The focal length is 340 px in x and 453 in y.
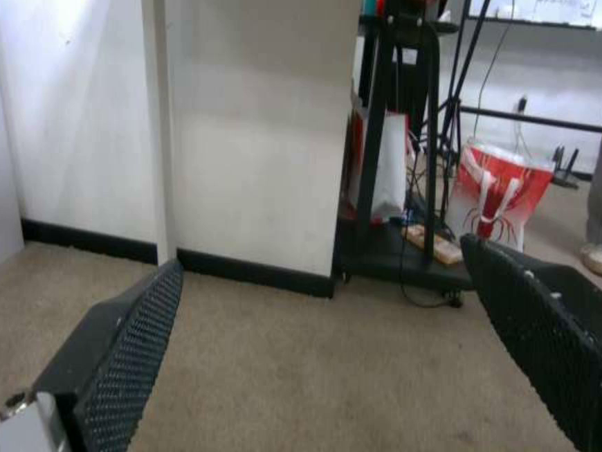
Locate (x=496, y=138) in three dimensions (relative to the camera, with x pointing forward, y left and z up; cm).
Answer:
(284.4, -162.3, 54.3)

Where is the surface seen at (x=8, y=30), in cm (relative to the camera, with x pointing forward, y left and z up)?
(83.3, 74.4, 37.5)

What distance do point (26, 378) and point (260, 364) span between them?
1.475 feet

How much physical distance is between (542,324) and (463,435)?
68.5 cm

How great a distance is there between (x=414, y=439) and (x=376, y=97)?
636 mm

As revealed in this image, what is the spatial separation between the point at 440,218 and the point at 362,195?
0.557 m

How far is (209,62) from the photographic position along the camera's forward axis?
2.690 ft

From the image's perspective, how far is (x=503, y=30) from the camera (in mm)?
2612

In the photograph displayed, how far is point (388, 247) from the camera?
1088 millimetres

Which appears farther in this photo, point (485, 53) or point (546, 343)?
point (485, 53)

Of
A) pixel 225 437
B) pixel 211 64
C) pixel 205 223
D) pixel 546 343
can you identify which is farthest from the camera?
pixel 205 223

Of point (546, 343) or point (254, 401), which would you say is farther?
point (254, 401)

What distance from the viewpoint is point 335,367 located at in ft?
2.483

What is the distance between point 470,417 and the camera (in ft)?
2.275

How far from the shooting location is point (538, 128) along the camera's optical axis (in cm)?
277.8

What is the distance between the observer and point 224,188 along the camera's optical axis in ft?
2.972

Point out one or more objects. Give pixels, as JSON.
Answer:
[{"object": "black rack", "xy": [403, 115]}]

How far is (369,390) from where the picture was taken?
718mm
